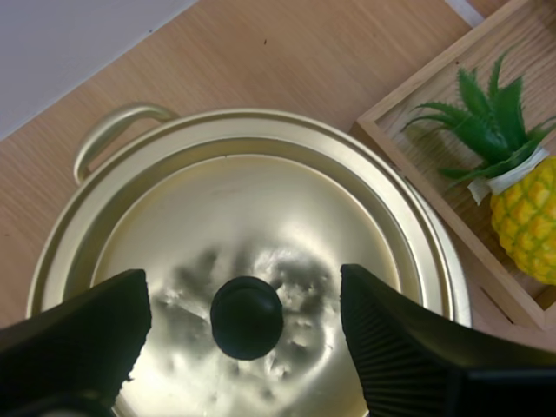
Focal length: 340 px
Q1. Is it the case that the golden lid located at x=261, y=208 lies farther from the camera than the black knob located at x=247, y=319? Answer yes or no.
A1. Yes

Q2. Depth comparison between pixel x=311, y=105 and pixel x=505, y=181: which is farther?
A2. Pixel x=311, y=105

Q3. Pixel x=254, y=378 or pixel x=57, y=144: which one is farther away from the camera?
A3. Pixel x=57, y=144

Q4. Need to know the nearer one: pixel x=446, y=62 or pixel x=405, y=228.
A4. Pixel x=405, y=228

